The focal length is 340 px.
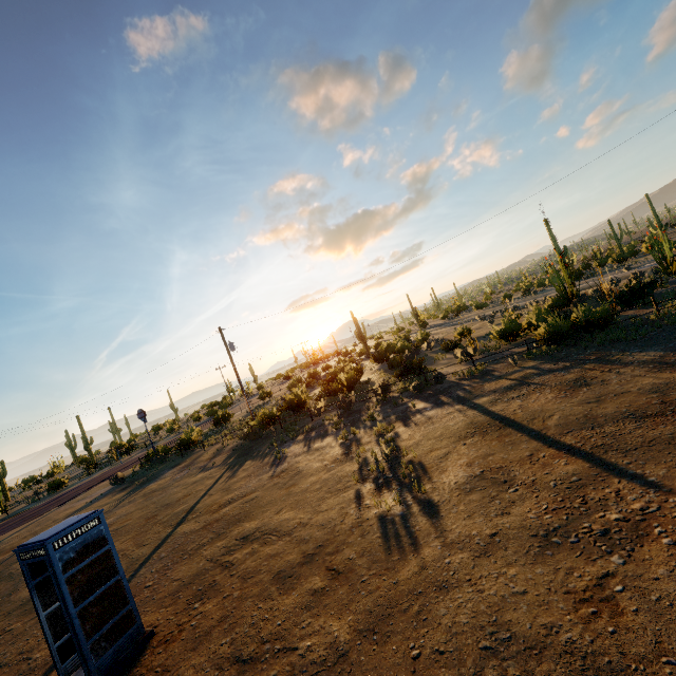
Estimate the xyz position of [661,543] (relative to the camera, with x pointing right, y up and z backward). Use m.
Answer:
(4.26, -2.70, -4.45)

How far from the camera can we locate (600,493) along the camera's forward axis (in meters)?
5.80

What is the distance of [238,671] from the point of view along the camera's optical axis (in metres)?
5.07

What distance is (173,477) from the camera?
2041cm

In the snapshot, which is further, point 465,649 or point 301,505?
point 301,505

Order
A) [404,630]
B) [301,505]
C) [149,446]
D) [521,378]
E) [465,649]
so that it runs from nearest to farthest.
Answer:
[465,649]
[404,630]
[301,505]
[521,378]
[149,446]

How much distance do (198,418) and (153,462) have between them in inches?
1139

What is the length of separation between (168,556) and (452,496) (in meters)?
8.57

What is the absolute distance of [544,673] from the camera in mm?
3521

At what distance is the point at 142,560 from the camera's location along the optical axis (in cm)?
1046

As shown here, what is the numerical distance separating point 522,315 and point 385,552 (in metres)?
32.5

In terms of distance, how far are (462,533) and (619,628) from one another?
2643 mm

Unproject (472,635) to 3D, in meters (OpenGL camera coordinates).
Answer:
(1.68, -3.70, -4.21)

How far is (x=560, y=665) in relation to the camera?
3.53 metres

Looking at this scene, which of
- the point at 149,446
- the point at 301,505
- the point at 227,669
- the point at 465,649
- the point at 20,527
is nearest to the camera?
the point at 465,649

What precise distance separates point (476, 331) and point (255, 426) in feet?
81.5

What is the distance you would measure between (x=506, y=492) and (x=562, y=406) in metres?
4.56

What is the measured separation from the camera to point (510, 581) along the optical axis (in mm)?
4777

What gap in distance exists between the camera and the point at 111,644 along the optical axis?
6090mm

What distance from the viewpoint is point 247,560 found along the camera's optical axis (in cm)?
816

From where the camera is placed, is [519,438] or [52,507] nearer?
[519,438]

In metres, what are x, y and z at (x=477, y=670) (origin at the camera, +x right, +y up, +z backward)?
(1.58, -3.75, -3.81)

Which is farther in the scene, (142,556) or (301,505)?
(142,556)
